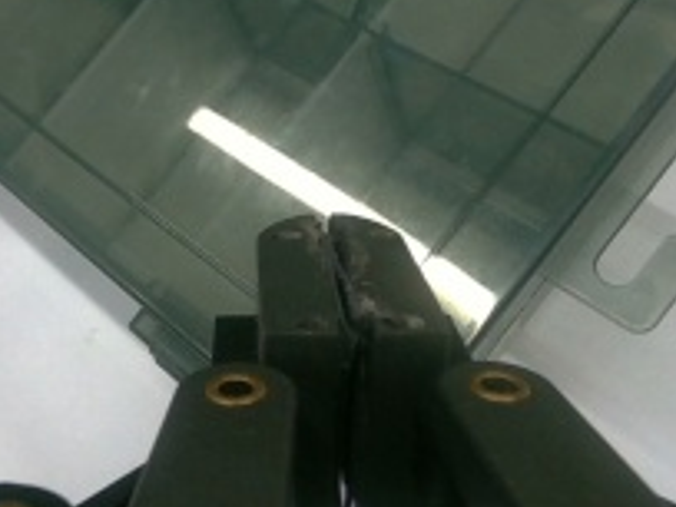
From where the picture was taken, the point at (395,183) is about 17 centimetres away.
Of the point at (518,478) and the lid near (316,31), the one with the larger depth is the lid near (316,31).
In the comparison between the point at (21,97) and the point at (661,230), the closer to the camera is the point at (661,230).
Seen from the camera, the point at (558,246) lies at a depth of 12 centimetres.
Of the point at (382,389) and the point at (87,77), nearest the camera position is the point at (382,389).
